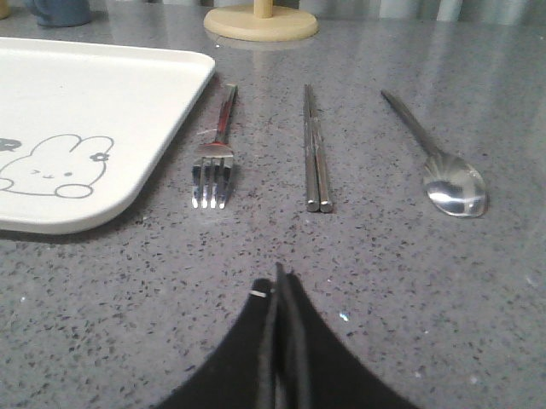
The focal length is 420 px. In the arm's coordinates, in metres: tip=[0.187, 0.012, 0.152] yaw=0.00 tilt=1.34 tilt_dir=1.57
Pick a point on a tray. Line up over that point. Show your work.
Tray: at (91, 112)
Spot straight below the gripper: (281, 405)
Offset right in the picture ≈ -0.139 m
Offset up in the picture ≈ 0.219 m
Picture right, in the arm's axes = (cos(yaw), sin(yaw)) = (cos(0.00), sin(0.00)) = (1.000, 0.000)
Picture up, in the arm's axes = (-sin(yaw), cos(yaw)) = (0.000, 1.000)
Move = offset right · picture right + offset up · picture up = -0.139 · (1.000, 0.000) + 0.219 · (0.000, 1.000) = (-0.139, 0.219) m
Target = tip + move = (0.187, 0.012) + (-0.139, 0.219) = (0.048, 0.231) m
Length of the move = √((-0.139)² + 0.219²) = 0.259 m
Lined up before moving (within 0.02 m)? 0.259 ≥ 0.02, so no
